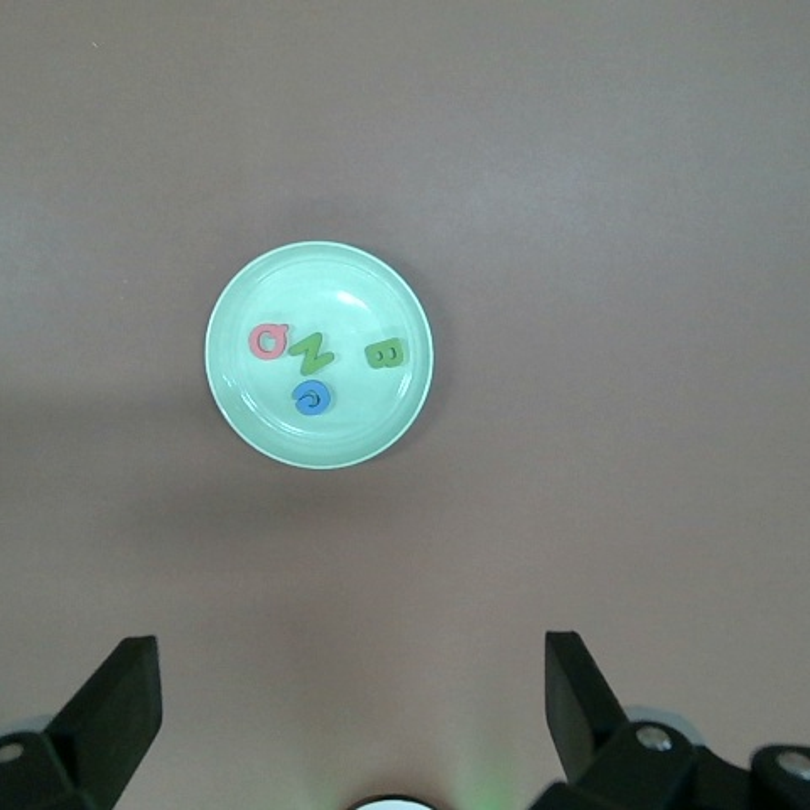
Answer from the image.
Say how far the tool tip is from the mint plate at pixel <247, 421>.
44.0cm
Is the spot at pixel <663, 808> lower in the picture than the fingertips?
yes
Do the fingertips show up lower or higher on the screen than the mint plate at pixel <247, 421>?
lower
